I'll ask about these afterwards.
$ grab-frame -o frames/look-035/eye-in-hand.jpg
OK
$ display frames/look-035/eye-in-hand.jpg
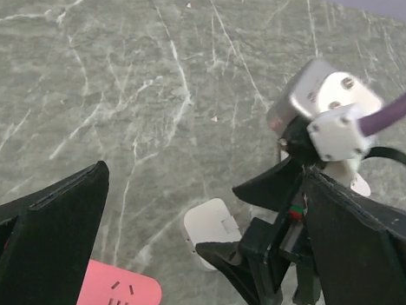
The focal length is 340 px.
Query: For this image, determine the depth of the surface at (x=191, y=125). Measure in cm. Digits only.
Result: 41.7
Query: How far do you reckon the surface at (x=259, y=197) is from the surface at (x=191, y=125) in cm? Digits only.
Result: 15.4
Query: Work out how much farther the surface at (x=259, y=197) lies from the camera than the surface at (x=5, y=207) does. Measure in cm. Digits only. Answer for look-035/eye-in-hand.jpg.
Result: 19.7
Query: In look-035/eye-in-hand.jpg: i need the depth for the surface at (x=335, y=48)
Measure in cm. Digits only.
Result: 61.1
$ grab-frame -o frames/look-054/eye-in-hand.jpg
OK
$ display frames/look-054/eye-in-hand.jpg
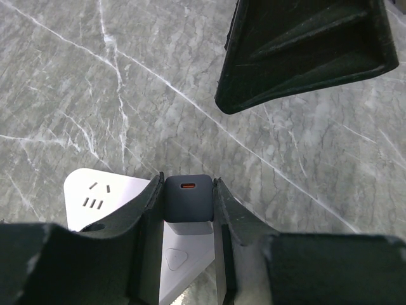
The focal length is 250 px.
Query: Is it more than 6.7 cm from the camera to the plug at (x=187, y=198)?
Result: Yes.
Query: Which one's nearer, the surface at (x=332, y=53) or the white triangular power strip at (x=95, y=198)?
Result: surface at (x=332, y=53)
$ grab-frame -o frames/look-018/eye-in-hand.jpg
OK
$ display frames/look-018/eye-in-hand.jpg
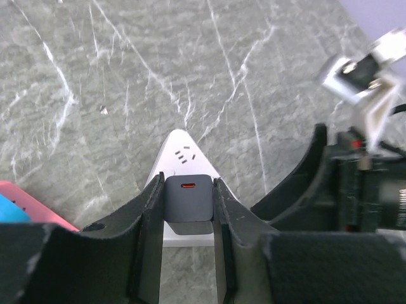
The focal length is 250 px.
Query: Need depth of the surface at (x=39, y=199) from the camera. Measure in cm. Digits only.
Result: 25.3
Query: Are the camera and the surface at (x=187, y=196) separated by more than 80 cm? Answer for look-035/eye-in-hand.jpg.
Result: No.
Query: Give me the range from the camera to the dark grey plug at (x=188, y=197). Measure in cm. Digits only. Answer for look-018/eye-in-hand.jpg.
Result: 13.9
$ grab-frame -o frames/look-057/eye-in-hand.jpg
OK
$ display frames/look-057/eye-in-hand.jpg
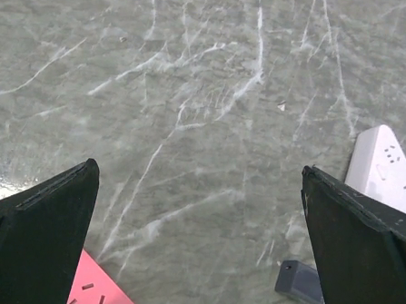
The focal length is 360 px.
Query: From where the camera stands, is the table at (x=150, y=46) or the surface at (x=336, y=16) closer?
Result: table at (x=150, y=46)
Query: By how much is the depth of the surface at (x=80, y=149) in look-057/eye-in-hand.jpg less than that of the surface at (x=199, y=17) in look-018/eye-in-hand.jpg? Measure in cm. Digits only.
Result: 12.8
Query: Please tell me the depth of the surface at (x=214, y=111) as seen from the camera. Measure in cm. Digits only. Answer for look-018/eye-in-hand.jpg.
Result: 35.9
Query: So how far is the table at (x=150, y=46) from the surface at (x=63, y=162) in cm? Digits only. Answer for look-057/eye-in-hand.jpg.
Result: 14.0
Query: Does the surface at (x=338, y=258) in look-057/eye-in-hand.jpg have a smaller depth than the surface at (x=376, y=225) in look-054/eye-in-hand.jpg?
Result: Yes.
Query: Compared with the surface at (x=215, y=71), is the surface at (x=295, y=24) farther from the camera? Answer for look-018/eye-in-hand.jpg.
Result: Yes.
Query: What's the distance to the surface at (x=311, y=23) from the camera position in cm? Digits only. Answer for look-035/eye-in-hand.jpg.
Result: 61.4
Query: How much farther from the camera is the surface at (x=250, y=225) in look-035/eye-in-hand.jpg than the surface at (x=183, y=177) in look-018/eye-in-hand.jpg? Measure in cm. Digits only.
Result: 3.8
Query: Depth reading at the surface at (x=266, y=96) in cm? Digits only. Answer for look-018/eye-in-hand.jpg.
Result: 39.9
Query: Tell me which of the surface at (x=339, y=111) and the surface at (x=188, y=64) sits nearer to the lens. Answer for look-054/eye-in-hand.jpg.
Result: surface at (x=339, y=111)
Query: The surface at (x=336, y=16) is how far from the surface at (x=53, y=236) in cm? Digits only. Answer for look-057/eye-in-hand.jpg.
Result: 45.1
